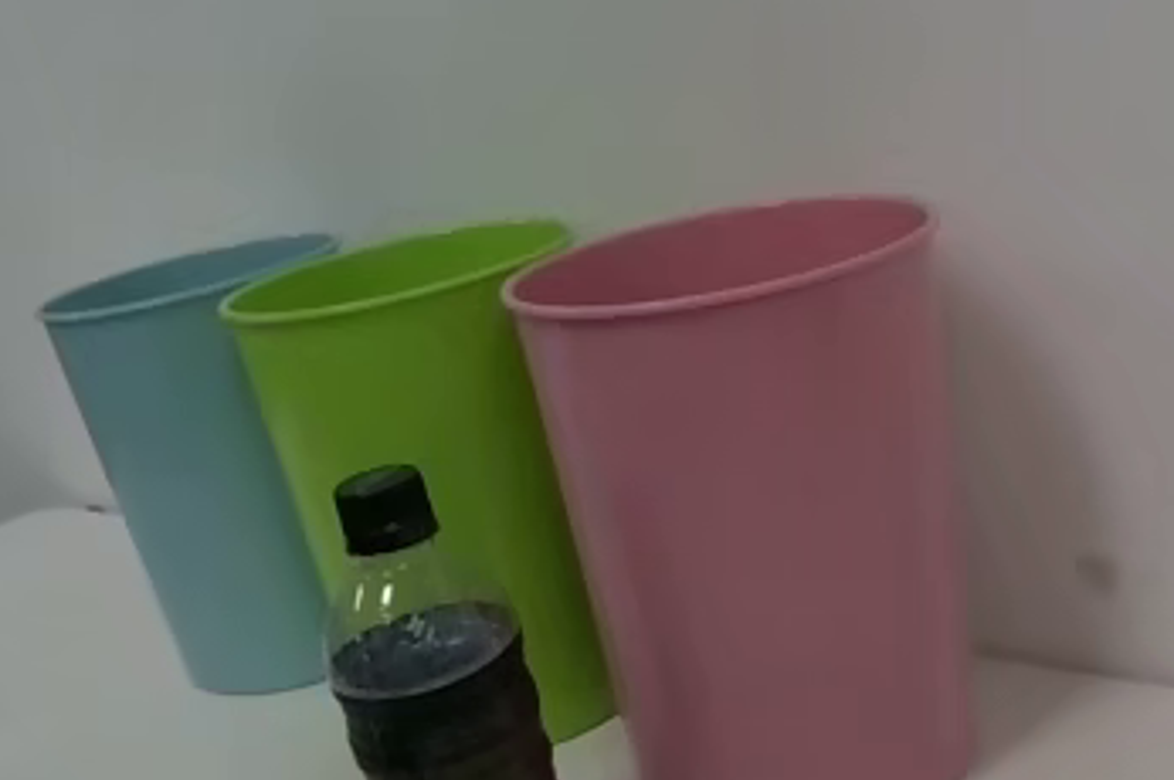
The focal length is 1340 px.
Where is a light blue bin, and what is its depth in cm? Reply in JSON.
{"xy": [184, 466], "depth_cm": 67.1}
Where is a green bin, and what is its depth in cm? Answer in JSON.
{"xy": [446, 449], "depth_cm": 55.6}
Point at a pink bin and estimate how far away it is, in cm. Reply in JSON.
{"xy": [765, 513], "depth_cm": 45.9}
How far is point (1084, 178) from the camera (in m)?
0.503
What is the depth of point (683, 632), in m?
0.492
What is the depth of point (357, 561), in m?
0.452
